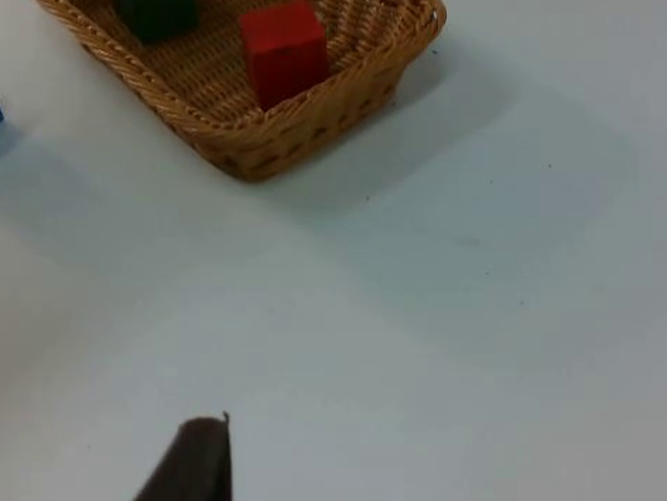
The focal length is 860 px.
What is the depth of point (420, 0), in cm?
56.7
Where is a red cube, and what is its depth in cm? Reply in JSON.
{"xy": [283, 34], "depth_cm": 56.0}
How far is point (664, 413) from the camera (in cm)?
43.1
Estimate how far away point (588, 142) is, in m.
0.564
